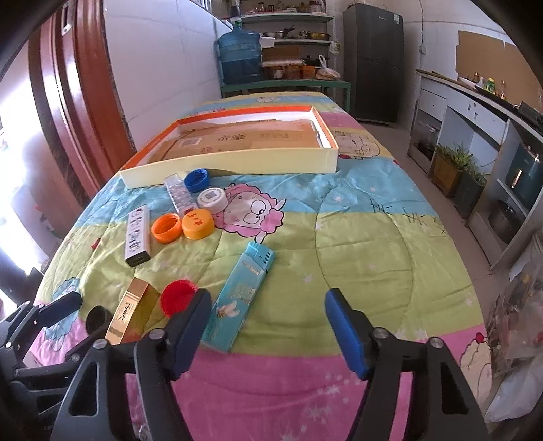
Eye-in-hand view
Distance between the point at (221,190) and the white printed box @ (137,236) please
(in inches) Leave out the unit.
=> 3.8
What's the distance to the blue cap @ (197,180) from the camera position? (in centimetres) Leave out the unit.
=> 23.8
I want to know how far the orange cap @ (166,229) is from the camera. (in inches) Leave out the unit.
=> 7.3
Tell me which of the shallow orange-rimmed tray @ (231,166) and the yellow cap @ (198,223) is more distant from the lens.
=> shallow orange-rimmed tray
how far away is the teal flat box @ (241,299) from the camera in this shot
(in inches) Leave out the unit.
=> 5.0
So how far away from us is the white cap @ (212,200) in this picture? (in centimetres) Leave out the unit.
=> 19.5
